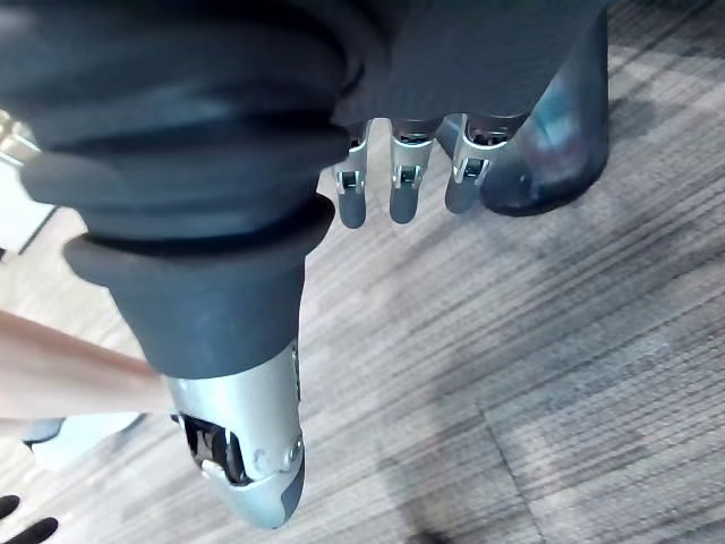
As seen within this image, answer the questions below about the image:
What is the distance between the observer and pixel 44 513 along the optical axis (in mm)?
802

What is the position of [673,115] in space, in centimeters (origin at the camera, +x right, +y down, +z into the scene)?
(39.2, -20.9, 41.5)

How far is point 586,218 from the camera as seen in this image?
1.370ft

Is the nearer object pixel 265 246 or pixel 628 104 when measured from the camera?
pixel 265 246

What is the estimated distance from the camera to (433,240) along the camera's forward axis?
20.97 inches

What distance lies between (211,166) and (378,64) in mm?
44

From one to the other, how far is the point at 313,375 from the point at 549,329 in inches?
13.27

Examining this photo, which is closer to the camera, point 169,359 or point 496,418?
point 169,359

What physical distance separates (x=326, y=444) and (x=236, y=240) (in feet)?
1.52

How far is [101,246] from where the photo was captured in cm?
6.7

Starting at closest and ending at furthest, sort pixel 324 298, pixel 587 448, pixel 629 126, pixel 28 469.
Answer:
pixel 587 448
pixel 629 126
pixel 324 298
pixel 28 469

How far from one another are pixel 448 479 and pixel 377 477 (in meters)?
0.09

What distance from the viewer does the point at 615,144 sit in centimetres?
44.0

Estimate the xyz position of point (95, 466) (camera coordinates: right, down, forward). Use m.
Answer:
(-0.592, 0.414, 0.771)

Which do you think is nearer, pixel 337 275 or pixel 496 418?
pixel 496 418

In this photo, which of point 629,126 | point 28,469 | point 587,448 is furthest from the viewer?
point 28,469

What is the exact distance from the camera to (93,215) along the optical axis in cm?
6.4

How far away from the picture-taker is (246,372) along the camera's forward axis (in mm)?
116

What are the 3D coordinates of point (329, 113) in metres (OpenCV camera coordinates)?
(-0.005, -0.034, 0.069)

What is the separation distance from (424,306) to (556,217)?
0.20m

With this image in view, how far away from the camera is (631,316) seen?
0.34 metres

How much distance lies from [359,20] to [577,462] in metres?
0.39

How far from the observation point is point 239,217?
0.07m
